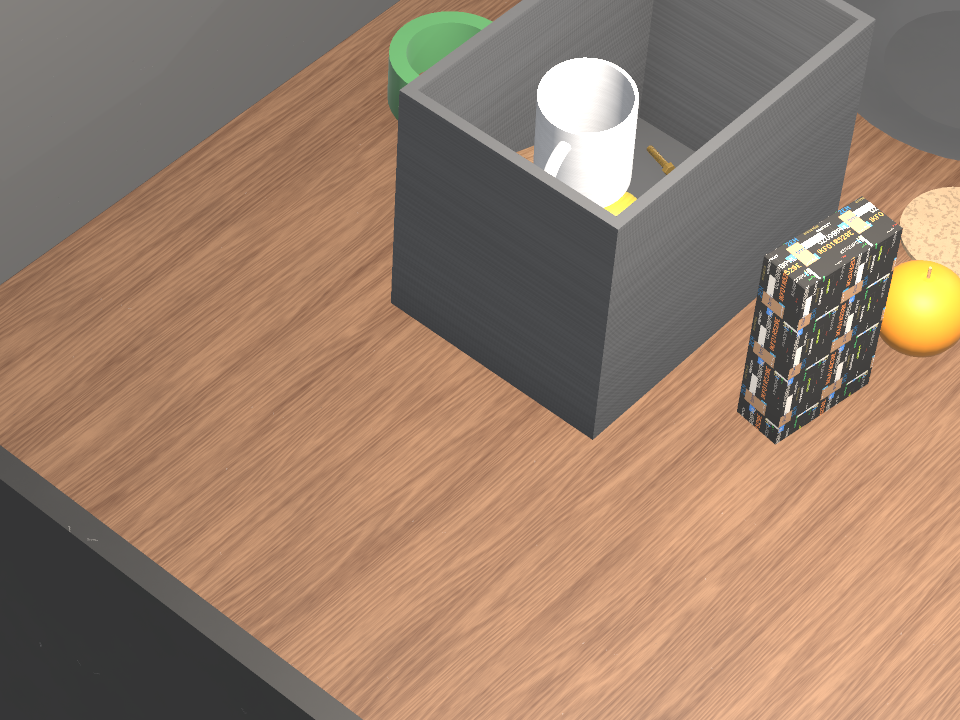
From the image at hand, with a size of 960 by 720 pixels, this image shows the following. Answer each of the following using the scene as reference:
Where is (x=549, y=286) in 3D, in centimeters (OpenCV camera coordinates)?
(4.9, -5.2, 208.9)

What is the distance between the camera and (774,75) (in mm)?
2252

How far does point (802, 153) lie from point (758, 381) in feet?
0.583

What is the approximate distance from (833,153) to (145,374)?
0.545m

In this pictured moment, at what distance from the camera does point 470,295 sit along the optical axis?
85.19 inches

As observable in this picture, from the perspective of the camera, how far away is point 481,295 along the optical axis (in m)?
2.154

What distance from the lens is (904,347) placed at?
220.3 centimetres

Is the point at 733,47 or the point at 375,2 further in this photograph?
the point at 375,2

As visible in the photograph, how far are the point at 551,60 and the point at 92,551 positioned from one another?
22.14 inches

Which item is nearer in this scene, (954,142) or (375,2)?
(954,142)

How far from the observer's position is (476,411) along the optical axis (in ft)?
7.132

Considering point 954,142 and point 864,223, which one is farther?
point 954,142

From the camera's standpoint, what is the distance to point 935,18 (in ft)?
8.171

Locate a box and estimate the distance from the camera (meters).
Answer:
[818,319], 2.086 meters

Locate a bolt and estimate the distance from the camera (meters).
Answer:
(660, 160), 2.349 meters

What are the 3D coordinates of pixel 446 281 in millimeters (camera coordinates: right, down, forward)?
(-25, -58, 2175)

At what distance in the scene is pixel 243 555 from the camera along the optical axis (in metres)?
2.073

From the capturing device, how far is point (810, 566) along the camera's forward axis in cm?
209.2

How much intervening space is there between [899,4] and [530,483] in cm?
62.1
